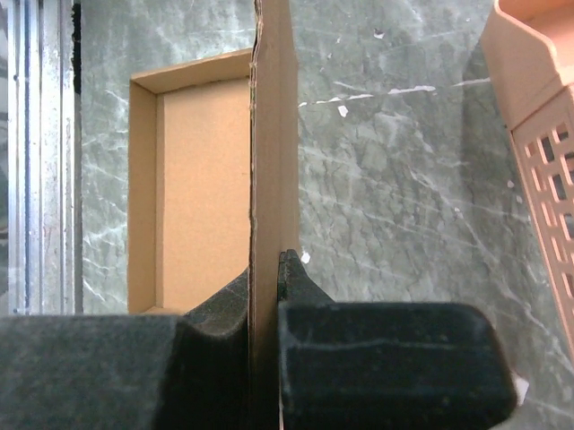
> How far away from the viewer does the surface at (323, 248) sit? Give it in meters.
0.261 m
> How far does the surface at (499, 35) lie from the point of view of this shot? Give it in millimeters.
194 mm
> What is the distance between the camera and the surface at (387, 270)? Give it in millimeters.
247 mm
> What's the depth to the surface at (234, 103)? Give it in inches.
11.2 in
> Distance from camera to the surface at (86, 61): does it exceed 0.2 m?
yep
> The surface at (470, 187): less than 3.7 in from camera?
nope
